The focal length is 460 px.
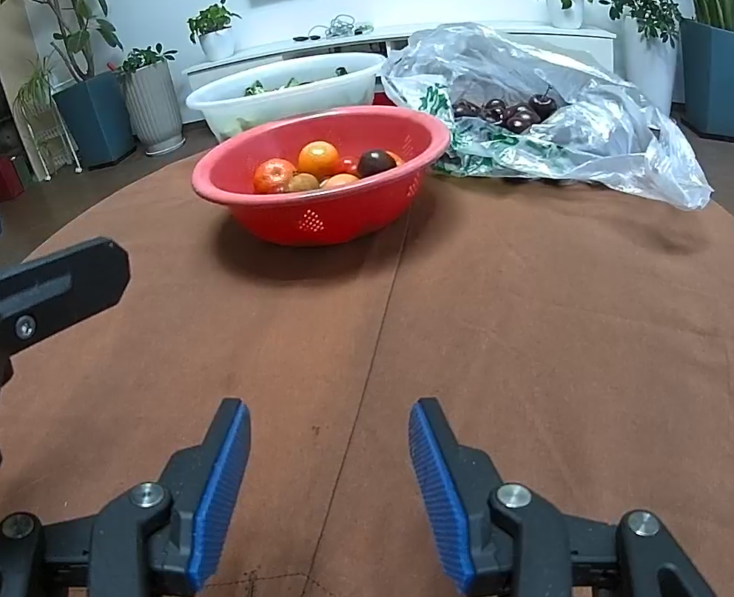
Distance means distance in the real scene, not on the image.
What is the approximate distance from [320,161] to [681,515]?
353 mm

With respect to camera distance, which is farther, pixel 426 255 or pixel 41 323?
pixel 426 255

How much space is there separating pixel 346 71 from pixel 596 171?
37.3cm

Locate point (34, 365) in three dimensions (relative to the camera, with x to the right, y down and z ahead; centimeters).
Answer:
(-22.7, 4.7, 24.8)

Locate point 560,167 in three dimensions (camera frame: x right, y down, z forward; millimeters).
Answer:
(147, -97, 310)

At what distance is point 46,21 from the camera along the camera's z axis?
1.903 meters

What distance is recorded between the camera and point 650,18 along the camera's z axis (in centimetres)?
140.3

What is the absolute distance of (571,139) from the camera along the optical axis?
321mm

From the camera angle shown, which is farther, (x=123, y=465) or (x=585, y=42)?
(x=585, y=42)

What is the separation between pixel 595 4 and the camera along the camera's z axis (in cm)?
156.5

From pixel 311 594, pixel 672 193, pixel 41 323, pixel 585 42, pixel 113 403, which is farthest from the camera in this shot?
pixel 585 42

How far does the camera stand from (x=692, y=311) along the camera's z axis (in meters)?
0.216

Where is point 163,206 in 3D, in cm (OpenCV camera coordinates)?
(-20.4, -9.3, 41.8)

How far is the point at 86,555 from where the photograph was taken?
0.060 m

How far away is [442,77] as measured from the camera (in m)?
0.375

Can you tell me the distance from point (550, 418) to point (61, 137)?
118.43 inches

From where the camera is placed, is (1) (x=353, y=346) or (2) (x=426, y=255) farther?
(2) (x=426, y=255)

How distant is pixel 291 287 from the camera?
0.923 feet

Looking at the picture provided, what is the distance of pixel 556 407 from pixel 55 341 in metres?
0.316

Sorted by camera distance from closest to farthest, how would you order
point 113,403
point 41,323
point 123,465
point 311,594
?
point 41,323
point 311,594
point 123,465
point 113,403

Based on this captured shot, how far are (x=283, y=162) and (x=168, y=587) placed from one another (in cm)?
34.7

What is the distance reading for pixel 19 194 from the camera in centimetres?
231.7
